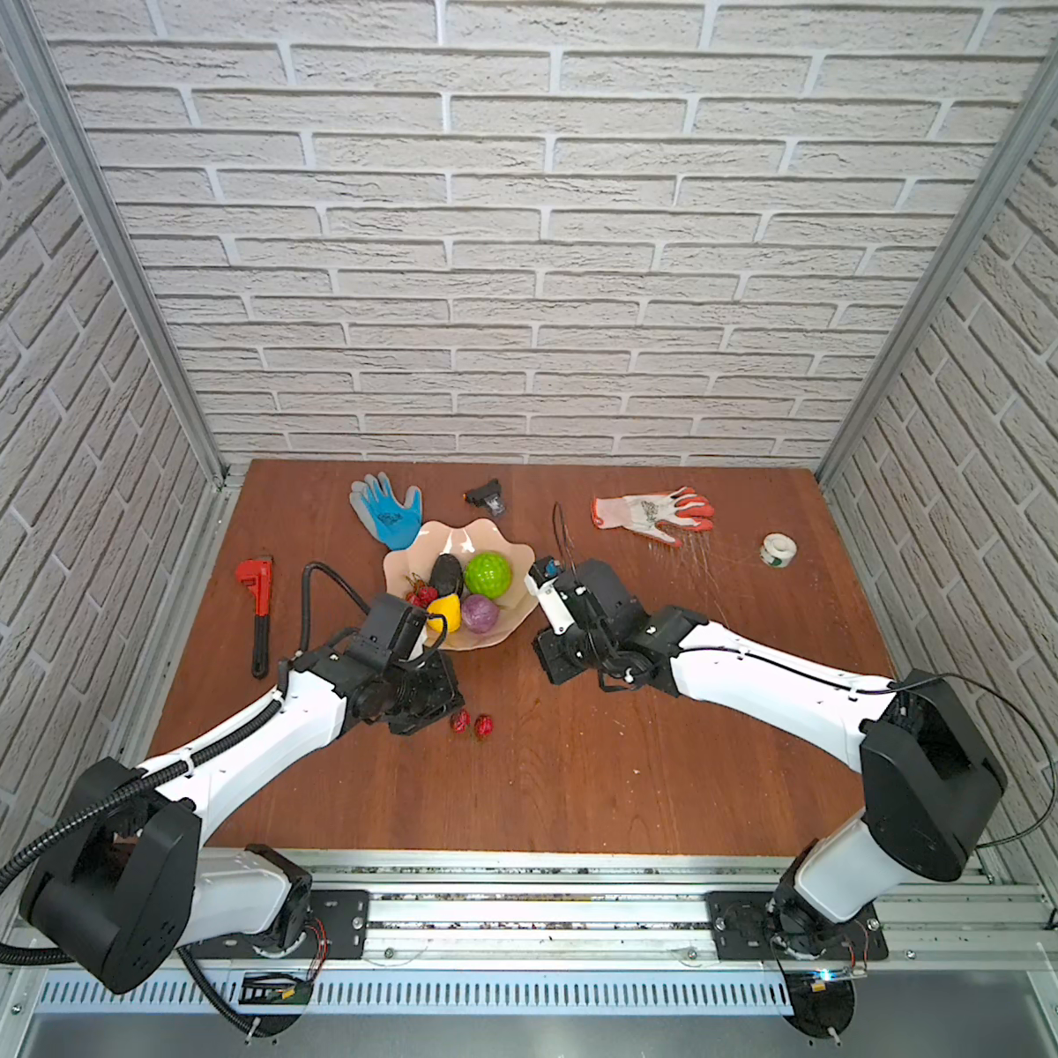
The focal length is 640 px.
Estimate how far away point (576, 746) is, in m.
0.904
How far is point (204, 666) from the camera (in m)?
0.974
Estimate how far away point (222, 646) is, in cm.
99.5
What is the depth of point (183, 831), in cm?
41.3
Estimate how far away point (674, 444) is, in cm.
124.6
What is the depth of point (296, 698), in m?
0.565
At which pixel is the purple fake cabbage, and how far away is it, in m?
(480, 614), 0.967 m
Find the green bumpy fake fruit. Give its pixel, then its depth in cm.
(488, 575), 99.4 cm
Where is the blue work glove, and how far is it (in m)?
(394, 525), 1.144 m
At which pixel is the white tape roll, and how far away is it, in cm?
(778, 549), 110.5 cm
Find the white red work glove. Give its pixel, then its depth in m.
(655, 515), 1.177 m
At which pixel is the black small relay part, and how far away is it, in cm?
(489, 495), 118.7 cm
